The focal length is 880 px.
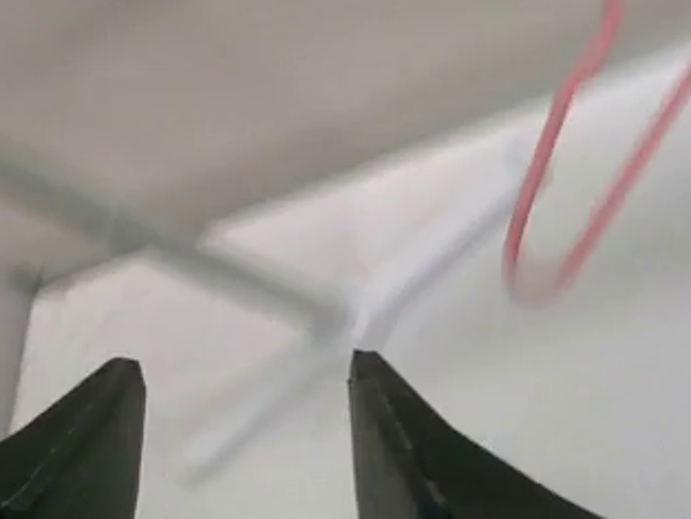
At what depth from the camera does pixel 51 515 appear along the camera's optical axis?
8.4 cm

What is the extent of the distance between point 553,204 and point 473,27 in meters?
0.130

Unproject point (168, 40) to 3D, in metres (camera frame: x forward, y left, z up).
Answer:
(0.596, 0.123, 0.151)

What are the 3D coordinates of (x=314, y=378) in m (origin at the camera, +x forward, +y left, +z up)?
(0.652, 0.024, -0.089)

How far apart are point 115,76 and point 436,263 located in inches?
10.64

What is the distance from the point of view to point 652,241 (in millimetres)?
554

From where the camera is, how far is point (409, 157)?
703 millimetres

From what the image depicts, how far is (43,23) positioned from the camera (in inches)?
22.83

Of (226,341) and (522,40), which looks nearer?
(522,40)

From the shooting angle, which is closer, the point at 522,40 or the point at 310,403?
the point at 522,40

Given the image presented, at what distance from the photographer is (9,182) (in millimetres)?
418

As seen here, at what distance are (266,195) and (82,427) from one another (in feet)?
2.235

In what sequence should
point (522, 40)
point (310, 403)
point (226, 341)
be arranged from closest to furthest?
point (522, 40) < point (310, 403) < point (226, 341)

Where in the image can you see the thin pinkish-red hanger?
(517,237)

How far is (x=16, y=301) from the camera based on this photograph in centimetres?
101.9

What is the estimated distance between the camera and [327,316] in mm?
627

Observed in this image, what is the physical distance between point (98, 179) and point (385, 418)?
0.695 meters

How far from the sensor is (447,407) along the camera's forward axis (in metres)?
0.597
